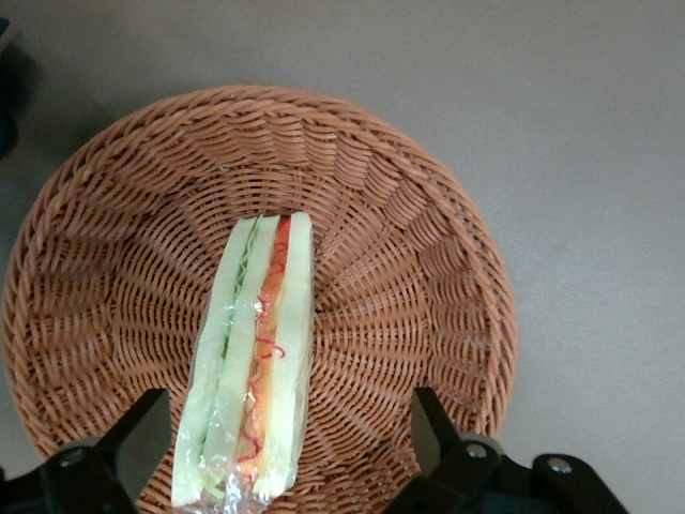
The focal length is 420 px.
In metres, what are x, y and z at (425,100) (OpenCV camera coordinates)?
(0.051, -0.104, 0.265)

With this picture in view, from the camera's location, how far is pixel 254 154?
0.253 metres

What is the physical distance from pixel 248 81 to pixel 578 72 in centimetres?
21.0

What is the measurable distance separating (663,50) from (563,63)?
0.061 meters

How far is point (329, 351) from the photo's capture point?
27.1cm

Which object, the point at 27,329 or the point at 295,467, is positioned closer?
the point at 295,467

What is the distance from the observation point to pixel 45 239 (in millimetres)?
230

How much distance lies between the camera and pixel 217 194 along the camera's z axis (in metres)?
0.260

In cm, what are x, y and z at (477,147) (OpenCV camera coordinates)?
(8.6, -7.5, 26.9)

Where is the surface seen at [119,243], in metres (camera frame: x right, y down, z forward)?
(-0.145, -0.012, 0.265)

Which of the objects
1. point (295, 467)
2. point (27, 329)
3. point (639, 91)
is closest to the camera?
point (295, 467)

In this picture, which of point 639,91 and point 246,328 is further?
point 639,91

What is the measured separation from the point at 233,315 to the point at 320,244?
3.14 inches

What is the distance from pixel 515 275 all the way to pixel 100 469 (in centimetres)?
25.5

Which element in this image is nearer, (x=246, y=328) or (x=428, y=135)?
(x=246, y=328)

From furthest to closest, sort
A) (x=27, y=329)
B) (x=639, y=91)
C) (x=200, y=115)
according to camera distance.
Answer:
(x=639, y=91), (x=27, y=329), (x=200, y=115)

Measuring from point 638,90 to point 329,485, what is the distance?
0.331 metres

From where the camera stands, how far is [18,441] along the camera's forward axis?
11.99 inches

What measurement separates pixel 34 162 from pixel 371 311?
243 mm

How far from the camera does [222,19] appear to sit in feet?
0.848

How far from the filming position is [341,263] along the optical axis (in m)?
0.263

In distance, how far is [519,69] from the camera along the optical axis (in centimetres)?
26.1

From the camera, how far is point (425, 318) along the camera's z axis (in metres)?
0.274
